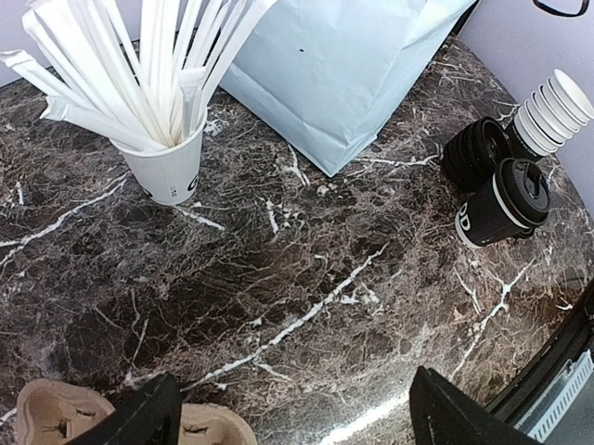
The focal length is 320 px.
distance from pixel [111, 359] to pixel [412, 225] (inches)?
Roughly 14.4 in
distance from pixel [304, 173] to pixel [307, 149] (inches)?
Roughly 1.1 in
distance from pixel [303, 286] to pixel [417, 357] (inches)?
Roughly 5.9 in
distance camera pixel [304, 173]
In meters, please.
Roughly 0.377 m
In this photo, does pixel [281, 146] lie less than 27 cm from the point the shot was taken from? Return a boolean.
False
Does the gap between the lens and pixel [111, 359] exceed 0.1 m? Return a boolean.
True
